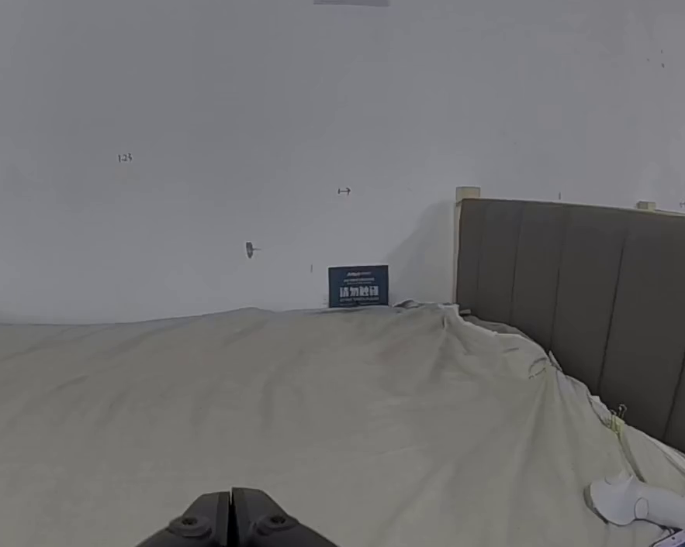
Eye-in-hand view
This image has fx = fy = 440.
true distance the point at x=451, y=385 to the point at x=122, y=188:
0.978 metres.
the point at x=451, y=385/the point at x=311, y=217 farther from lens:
The point at x=311, y=217.
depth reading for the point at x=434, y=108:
1.247 metres.
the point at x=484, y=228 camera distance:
1.057 metres.
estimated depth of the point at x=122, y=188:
1.107 metres.
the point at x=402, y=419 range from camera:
0.602 metres.
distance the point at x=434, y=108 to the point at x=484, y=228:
0.421 metres.
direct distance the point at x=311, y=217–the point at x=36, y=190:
0.812 metres.
